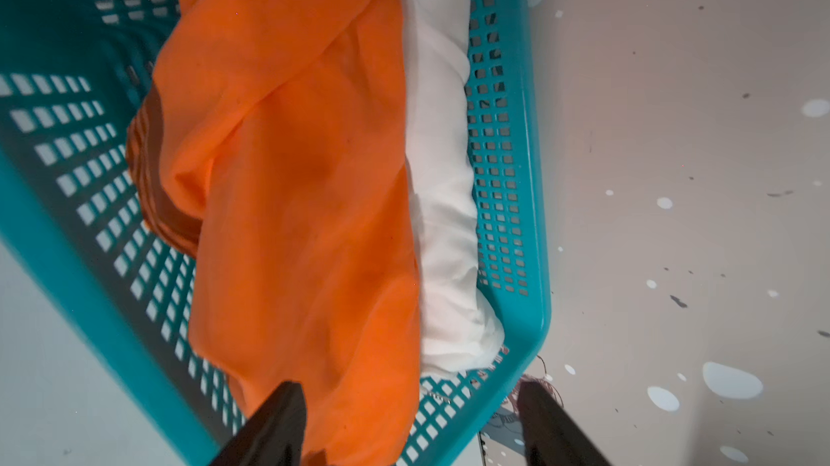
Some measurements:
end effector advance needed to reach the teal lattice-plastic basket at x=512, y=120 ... 18.1 centimeters
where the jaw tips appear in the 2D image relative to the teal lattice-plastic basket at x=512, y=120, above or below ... below
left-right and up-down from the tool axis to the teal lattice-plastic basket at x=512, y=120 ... 7.0 centimeters right, 3.0 centimeters up
